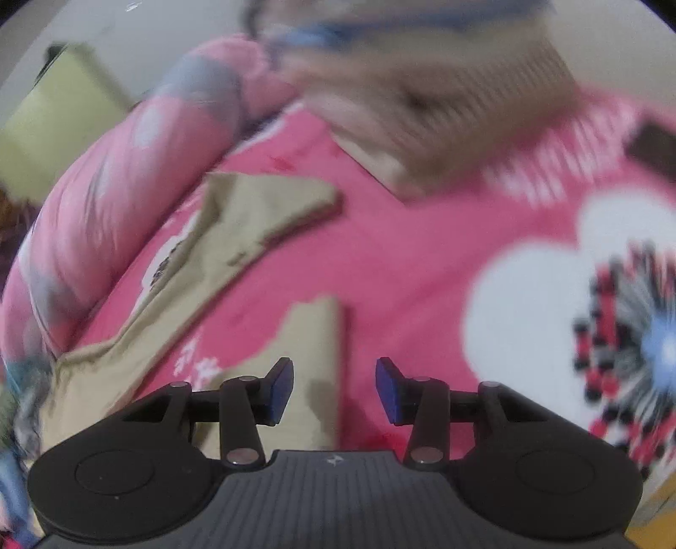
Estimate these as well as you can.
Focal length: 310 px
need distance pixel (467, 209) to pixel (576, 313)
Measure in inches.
approx. 5.0 in
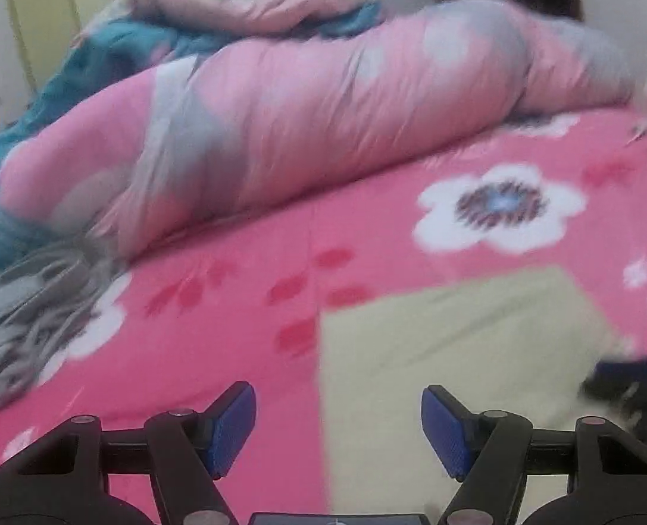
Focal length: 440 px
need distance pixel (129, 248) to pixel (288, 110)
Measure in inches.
approx. 11.8 in
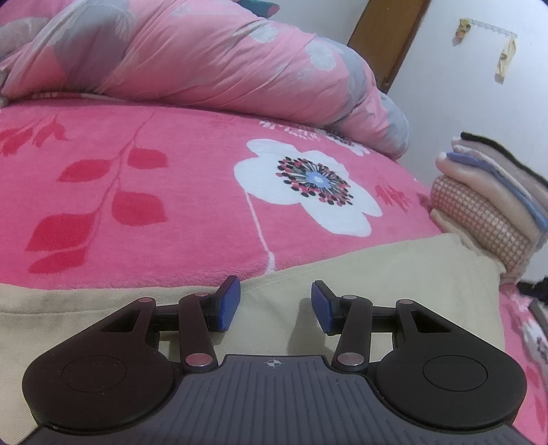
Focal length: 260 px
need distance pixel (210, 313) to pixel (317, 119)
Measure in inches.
approx. 24.2 in
